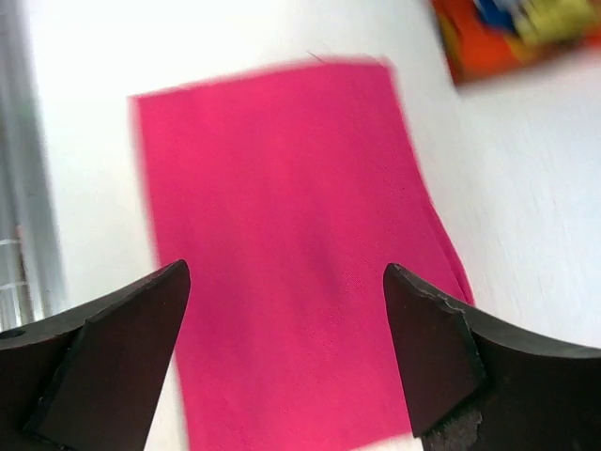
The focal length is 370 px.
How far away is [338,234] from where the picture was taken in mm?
314

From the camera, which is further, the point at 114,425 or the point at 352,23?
the point at 352,23

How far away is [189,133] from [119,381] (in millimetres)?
277

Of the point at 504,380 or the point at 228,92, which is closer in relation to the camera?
the point at 504,380

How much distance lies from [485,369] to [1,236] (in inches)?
16.88

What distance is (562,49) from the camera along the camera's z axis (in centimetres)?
30.2

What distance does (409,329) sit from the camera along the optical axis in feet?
0.382

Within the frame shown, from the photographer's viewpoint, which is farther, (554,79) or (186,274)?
(554,79)

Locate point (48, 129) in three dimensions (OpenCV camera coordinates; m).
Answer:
(-0.249, -0.100, 0.358)

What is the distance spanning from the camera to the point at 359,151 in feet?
1.052

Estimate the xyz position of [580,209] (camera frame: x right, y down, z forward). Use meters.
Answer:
(0.263, -0.021, 0.341)

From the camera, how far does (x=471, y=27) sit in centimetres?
32.8

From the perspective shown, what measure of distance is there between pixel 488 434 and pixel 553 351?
2.2 centimetres

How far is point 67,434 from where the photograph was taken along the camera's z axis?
75mm

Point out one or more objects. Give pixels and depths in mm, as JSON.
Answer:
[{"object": "trousers", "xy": [290, 236], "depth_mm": 321}]

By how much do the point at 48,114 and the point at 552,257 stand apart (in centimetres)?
50.3

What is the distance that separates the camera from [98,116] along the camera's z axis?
0.358 meters

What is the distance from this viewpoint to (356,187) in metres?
0.317
